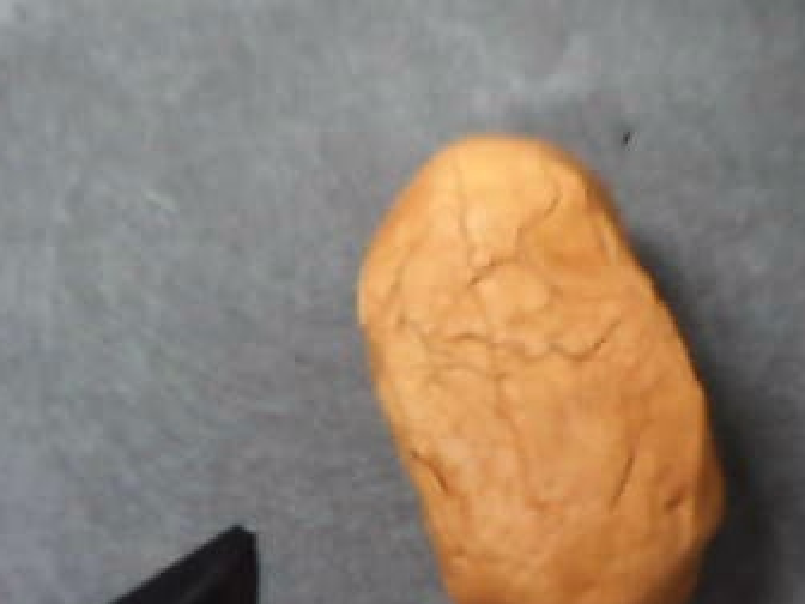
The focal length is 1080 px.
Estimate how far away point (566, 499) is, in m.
0.154
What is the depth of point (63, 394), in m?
0.211
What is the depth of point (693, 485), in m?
0.158
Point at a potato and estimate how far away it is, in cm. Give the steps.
Pixel: (542, 401)
Edges: (401, 455), (686, 355)
Apparent span = √((686 - 401)² + (455 - 355)²) = 302 px
Physical span ≈ 4.6 cm
Distance = focal length × physical span / apparent span = 1080 × 4.6 / 302 = 16.5 cm
